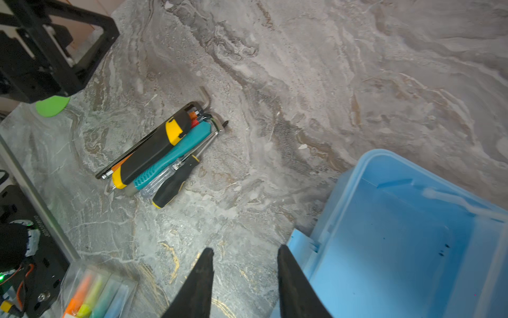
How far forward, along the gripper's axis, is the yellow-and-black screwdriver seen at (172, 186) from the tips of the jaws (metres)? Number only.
0.146
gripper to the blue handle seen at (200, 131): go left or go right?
left
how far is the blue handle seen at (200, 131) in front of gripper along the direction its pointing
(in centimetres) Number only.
20.6
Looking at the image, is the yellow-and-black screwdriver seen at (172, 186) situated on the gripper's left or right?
left
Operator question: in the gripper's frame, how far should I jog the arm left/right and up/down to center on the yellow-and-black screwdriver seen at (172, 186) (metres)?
0.096 left, then 0.061 down
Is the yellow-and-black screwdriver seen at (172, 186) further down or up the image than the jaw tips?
up
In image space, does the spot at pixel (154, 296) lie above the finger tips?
no
